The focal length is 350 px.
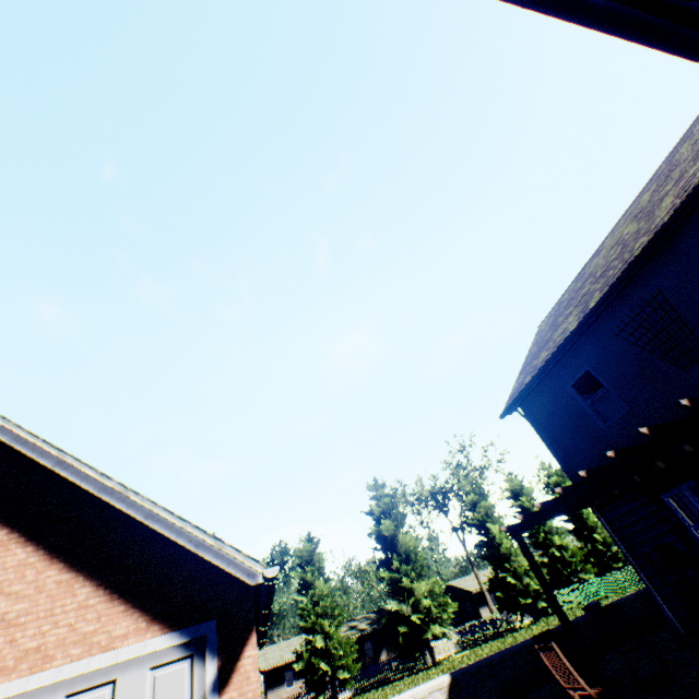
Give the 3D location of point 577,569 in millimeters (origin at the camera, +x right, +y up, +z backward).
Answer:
(21685, -20957, -33281)

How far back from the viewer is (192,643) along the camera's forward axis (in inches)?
219

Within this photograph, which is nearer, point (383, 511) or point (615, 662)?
point (615, 662)

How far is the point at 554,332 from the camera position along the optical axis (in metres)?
12.8

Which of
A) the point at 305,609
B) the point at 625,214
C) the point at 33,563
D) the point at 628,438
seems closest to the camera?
the point at 33,563

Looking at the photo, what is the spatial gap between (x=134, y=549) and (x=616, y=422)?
11766 millimetres

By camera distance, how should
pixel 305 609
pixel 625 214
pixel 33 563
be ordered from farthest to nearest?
pixel 305 609
pixel 625 214
pixel 33 563

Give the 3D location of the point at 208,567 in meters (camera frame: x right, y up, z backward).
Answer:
(-2.53, -3.90, -6.25)

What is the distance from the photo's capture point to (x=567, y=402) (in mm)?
10969

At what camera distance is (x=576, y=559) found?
1246 inches

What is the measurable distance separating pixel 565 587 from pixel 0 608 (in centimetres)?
4055

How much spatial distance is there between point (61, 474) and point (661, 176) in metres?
17.9

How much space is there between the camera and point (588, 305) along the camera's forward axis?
33.7 ft

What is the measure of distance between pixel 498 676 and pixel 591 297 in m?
10.7

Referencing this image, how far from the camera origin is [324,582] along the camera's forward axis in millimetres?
27312

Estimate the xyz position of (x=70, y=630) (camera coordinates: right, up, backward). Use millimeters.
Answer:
(-4282, -4316, -5363)

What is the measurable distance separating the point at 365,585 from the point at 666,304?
81929 millimetres

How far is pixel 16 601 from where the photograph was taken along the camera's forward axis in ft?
18.0

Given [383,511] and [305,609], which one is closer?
[305,609]

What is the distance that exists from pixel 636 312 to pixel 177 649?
12.0 metres

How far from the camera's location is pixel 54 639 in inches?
207

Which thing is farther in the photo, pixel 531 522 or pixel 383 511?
pixel 383 511

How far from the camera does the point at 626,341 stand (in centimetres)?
922
